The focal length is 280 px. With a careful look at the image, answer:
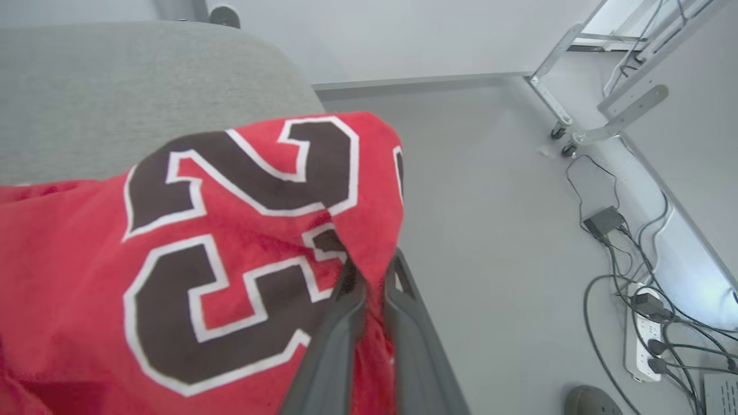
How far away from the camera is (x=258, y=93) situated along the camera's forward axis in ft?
0.829

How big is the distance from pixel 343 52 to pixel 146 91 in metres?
0.444

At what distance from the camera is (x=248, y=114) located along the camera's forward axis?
23.6 cm

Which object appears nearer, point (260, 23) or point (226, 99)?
point (226, 99)

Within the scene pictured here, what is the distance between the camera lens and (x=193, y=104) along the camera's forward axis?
228mm

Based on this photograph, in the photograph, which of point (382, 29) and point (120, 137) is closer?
point (120, 137)

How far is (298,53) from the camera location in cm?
54.2

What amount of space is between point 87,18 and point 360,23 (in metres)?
0.423

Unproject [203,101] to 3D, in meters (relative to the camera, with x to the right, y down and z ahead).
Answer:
(-0.136, -0.086, 0.232)

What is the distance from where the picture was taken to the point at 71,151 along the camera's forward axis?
18.4 cm

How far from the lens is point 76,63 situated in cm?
22.6

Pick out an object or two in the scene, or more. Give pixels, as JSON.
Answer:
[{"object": "garment", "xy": [173, 241]}]

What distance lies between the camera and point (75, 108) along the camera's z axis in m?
0.202

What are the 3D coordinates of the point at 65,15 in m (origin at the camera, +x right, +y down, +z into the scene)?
(-0.380, -0.240, 0.327)

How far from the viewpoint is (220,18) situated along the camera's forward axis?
0.423m

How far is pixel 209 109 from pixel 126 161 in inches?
2.83

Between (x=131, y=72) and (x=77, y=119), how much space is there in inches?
2.42
